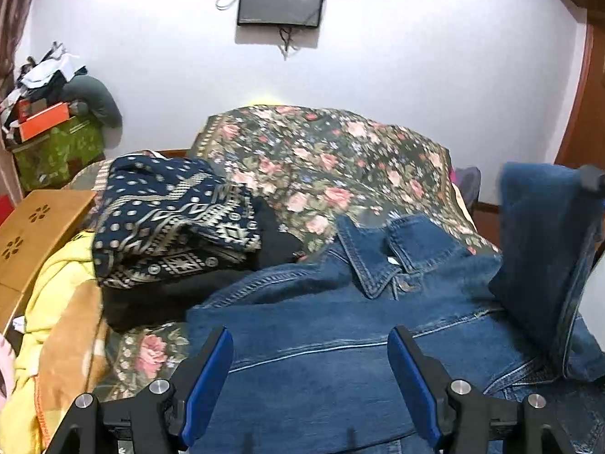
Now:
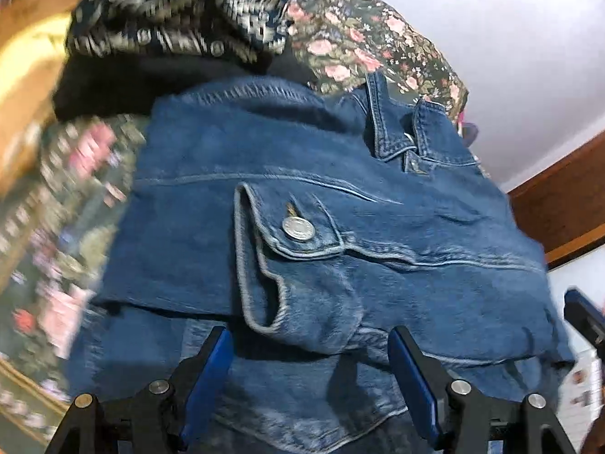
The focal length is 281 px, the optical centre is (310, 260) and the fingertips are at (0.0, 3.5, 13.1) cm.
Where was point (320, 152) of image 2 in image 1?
[317, 319]
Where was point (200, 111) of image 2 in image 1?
[219, 314]
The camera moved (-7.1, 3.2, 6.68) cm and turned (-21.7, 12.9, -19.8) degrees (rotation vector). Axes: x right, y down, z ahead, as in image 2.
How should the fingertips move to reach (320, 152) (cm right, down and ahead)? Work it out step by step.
Same point in image 1: (317, 319)
Lens distortion: small
Corrected for the turn = (317, 319) rotated by (21.7, -12.9, 19.8) degrees = (251, 201)
Parallax in x = 251 − 320 = -69 px
Pixels from centre = 251 − 310 = -59 px
Depth = (focal length × move right − pixels from centre × move ahead) / parallax = (281 × (-7.1) − (-59) × 6.68) / (-69) = (-1995.1 − (-394.12)) / (-69) = -1600.98 / (-69) = 23.2 cm
Right of the camera ≈ 0.9 cm
Down from the camera ≈ -9.4 cm
Offset = (right, down, depth) − fingertips = (0.9, -9.4, 23.2) − (0.0, 3.5, 13.1) = (0.9, -12.9, 10.1) cm
Between the fingers? no
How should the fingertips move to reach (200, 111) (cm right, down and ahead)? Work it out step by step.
Same point in image 1: (219, 314)
Lens distortion: too large to triangulate
Estimated depth ≈ 20.9 cm
Right of the camera ≈ -9.7 cm
Down from the camera ≈ -13.1 cm
Offset = (right, down, depth) − fingertips = (-9.7, -13.1, 20.9) − (0.0, 3.5, 13.1) = (-9.7, -16.6, 7.8) cm
Between the fingers? no
